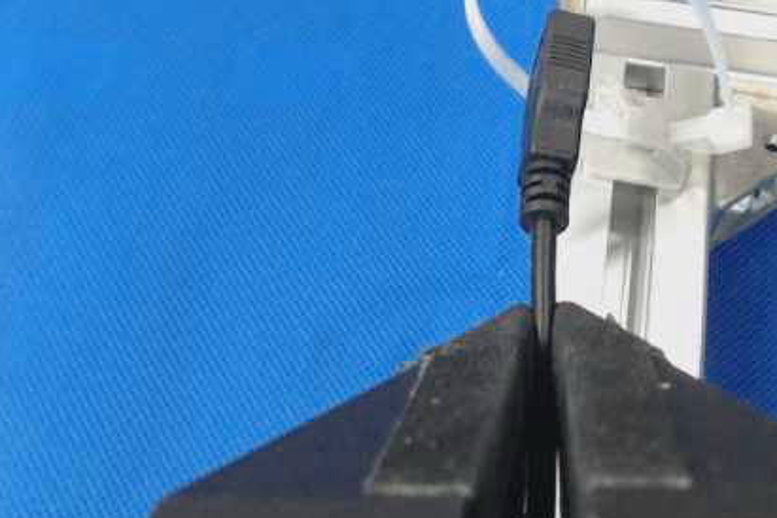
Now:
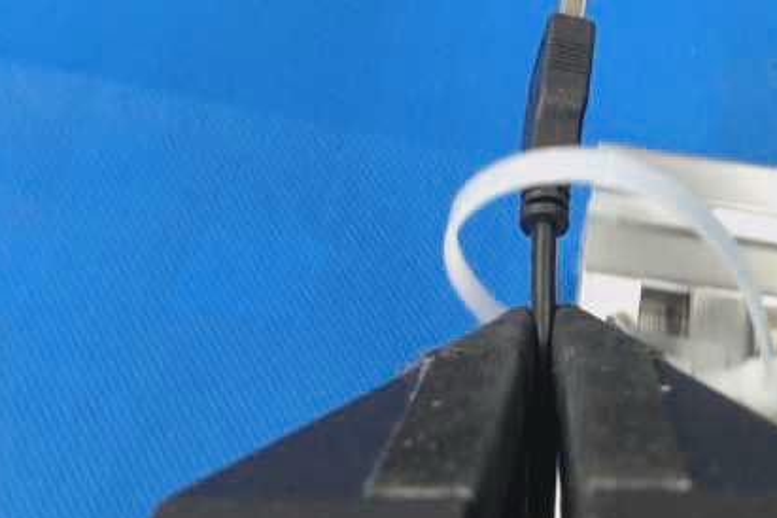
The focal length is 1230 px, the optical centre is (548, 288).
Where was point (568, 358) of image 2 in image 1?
on the gripper
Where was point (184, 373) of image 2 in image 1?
[247, 149]
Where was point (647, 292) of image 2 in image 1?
[631, 66]
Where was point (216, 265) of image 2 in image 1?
[271, 66]
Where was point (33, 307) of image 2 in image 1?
[119, 97]
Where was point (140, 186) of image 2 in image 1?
[205, 4]
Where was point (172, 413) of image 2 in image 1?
[238, 179]
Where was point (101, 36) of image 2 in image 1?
out of view
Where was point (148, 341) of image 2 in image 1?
[216, 124]
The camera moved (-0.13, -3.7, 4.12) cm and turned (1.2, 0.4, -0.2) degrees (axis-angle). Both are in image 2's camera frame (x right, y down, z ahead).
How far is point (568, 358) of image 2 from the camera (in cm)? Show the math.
Same point in image 1: it moves with the camera, so can't triangulate
Estimated depth ≈ 12.7 cm
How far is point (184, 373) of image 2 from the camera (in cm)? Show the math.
Same point in image 1: (247, 149)
Lens distortion: small
Corrected for the turn = (247, 149) rotated by (-1.2, -0.4, 0.2) degrees = (239, 174)
Parallax in y = 174 - 373 = -199 px
Pixels from centre = 174 - 288 = -114 px
Depth = (focal length × move down - pixels from centre × move ahead) / parallax = (1230 × (-3.7) - (-114) × 4.12) / (-199) = (-4551 - (-469.68)) / (-199) = -4081.32 / (-199) = 20.5 cm
